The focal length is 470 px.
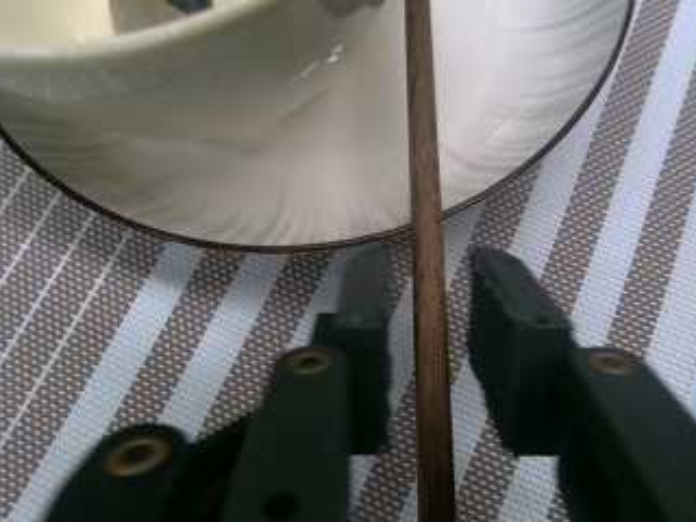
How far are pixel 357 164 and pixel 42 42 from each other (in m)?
0.086

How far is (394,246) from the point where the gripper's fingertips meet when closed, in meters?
0.022

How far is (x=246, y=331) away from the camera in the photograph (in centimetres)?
13.3

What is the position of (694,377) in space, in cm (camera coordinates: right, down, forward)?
(9.4, 3.2, 12.0)

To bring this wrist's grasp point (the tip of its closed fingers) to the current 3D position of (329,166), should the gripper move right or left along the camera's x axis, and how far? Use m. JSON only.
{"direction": "left", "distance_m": 0.023}

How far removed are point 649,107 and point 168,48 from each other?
0.140 meters

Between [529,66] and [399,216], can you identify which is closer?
[399,216]

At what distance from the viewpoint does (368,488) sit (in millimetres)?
121

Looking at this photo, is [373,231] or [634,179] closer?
[373,231]

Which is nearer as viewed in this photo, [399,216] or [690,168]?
[399,216]

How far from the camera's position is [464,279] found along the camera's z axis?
13.2cm

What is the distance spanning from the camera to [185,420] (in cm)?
12.9

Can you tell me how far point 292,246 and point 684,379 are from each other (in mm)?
110

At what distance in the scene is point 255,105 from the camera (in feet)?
0.332

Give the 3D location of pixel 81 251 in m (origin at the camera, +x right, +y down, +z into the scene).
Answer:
(-0.076, -0.003, 0.142)

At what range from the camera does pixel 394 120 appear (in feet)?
0.447

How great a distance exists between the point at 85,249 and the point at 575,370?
134 mm

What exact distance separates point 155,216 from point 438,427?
79 millimetres

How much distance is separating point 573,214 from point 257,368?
100mm

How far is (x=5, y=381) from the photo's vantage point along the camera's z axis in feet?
0.443

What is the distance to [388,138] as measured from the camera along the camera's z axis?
0.135 metres

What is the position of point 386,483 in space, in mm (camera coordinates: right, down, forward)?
(10, 57, 120)

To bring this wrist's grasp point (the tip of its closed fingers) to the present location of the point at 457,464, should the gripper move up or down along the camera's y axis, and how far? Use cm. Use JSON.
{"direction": "down", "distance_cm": 4.6}

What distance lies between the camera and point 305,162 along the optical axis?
0.135m

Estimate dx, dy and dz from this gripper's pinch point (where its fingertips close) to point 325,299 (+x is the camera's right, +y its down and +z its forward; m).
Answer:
(-0.025, 0.004, 0.022)
